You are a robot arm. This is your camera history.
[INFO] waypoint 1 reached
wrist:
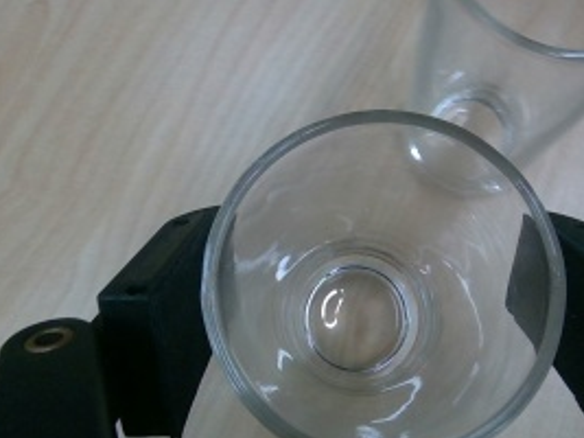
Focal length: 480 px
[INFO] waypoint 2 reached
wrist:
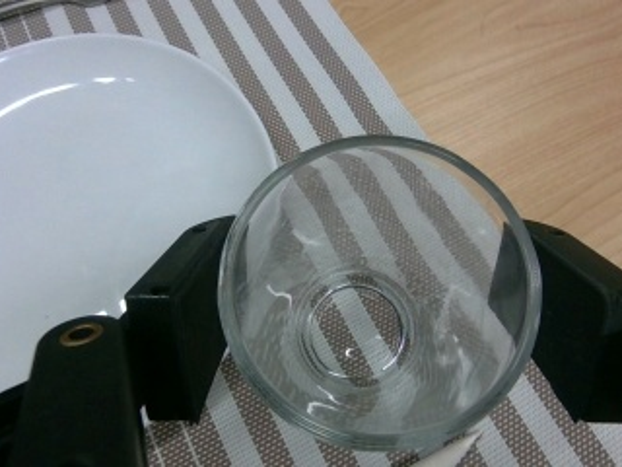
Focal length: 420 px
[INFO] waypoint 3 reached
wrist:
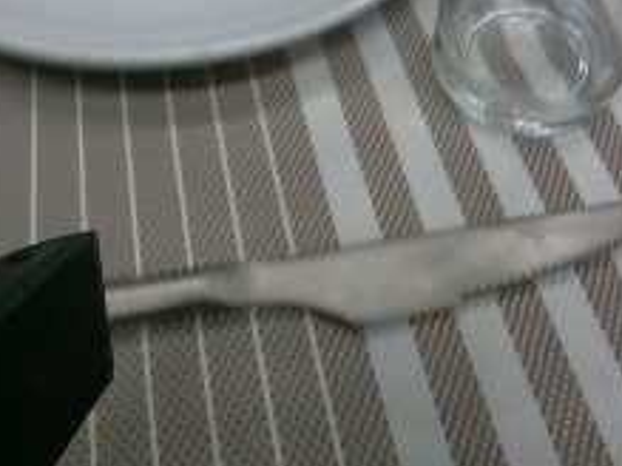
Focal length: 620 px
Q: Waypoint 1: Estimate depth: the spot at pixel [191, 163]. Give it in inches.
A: 8.7 inches from the camera.
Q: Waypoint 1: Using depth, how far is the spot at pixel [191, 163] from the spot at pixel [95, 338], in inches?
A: 6.2 inches
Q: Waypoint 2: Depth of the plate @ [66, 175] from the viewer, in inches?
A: About 8.5 inches from the camera.
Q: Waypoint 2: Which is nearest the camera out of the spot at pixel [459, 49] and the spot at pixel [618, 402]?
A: The closer one is the spot at pixel [618, 402].
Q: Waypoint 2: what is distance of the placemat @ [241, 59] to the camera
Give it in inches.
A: About 9.4 inches from the camera.
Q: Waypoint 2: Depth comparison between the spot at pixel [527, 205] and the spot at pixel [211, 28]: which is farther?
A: The spot at pixel [211, 28] lies farther out.
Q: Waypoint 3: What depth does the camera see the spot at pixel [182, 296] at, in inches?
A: 5.8 inches or so.
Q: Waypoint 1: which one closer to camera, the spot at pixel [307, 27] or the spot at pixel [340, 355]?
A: That would be the spot at pixel [340, 355].
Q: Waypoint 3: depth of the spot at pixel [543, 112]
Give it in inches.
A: Maybe 6.8 inches.
